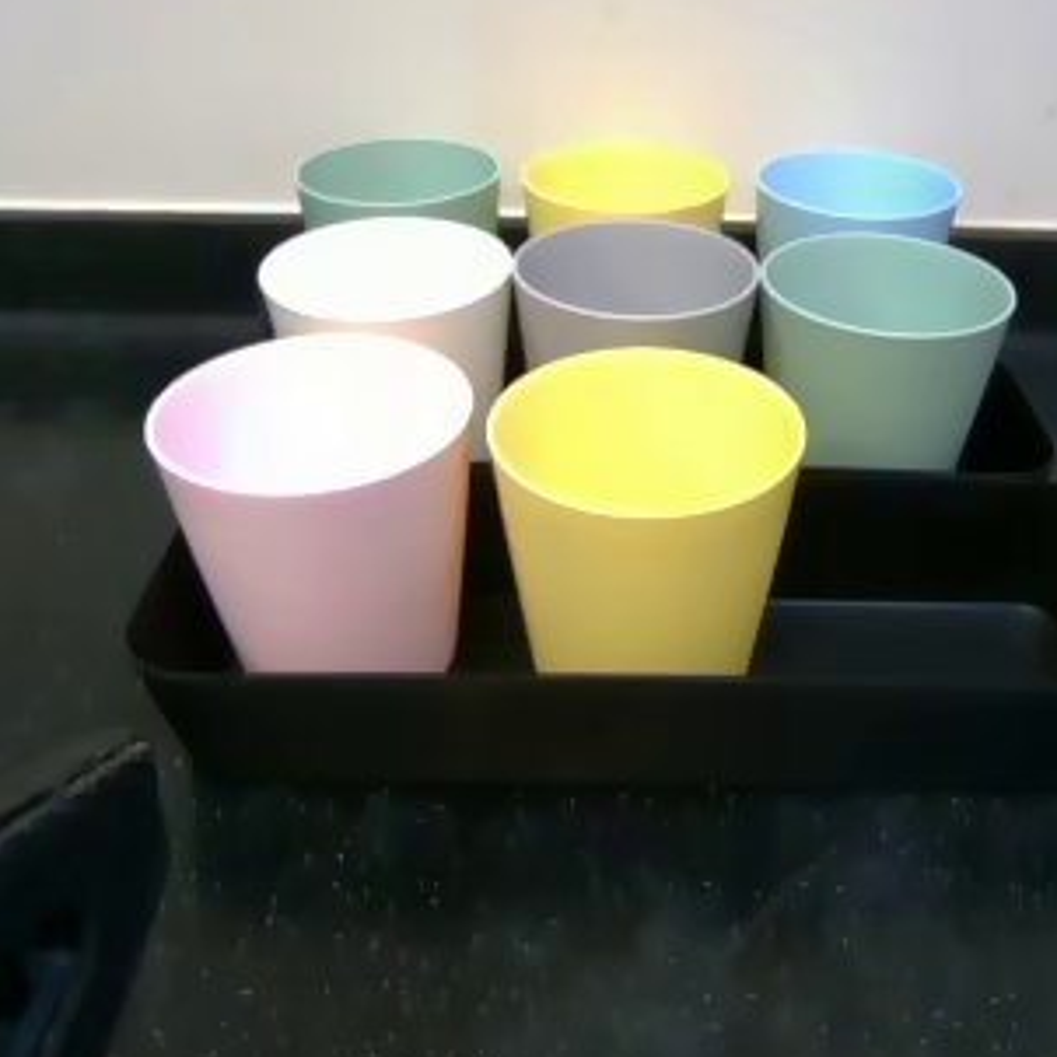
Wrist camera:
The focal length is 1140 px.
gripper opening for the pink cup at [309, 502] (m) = 0.065
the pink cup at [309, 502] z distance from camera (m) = 0.241
